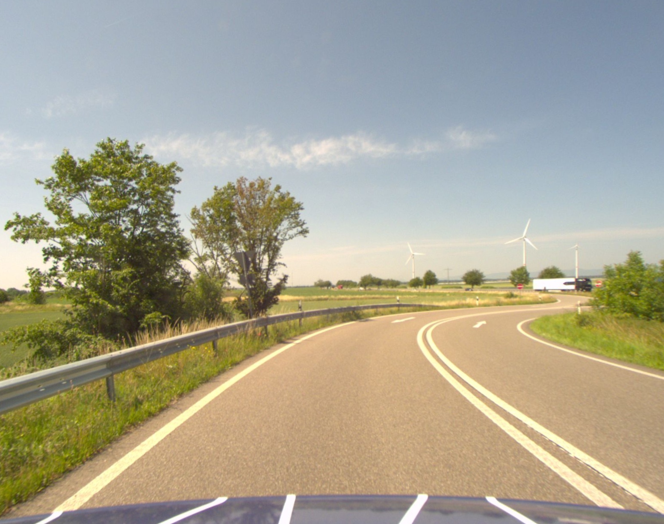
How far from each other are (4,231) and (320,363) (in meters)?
8.85

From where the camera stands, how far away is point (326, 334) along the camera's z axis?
614 inches

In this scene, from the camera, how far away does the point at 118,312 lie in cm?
931

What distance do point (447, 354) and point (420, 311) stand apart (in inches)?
865

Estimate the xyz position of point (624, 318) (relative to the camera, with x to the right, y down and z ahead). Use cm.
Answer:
(2001, 404, 2911)

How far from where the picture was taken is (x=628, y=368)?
31.7 ft

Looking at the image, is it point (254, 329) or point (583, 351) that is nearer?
point (254, 329)

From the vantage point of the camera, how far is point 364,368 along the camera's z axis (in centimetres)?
876

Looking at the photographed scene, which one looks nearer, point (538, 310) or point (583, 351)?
point (583, 351)

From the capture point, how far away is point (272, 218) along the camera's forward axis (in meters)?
23.7

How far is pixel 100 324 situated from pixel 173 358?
3938 millimetres

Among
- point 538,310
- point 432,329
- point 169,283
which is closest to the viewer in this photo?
point 169,283

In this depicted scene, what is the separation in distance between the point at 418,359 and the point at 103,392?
7.54m

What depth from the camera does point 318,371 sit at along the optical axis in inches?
328

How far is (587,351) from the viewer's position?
1189 cm

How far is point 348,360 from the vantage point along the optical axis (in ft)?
32.2

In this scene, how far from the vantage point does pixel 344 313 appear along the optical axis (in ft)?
73.5

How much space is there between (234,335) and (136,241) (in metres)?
5.12

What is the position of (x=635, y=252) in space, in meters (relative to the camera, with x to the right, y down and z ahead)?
(20.35, -0.48, 28.97)

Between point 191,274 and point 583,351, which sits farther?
point 191,274

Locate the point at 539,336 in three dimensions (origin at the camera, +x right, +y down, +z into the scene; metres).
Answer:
(8.52, 3.14, 16.98)

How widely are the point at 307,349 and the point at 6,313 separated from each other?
8218 cm

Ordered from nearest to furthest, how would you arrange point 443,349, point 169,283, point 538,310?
point 443,349
point 169,283
point 538,310
